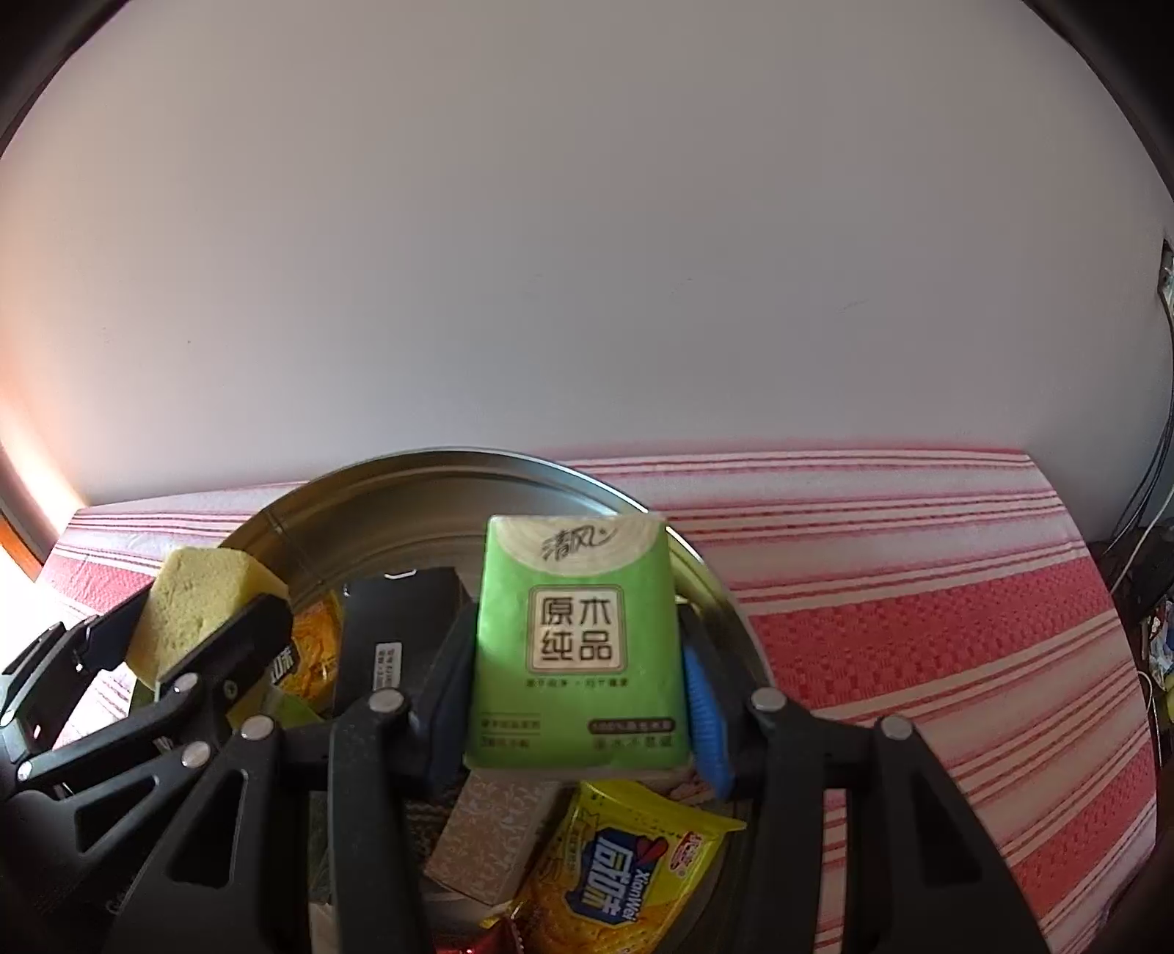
Q1. Suppose someone at the camera is told the sponge is leftward of the green tissue pack. Were they told the truth?
A1. yes

Q2. After rotating the frame by 180°, which direction from the sponge, left or right, would you look to find the yellow snack packet at pixel (x=625, y=859)?
A2. left

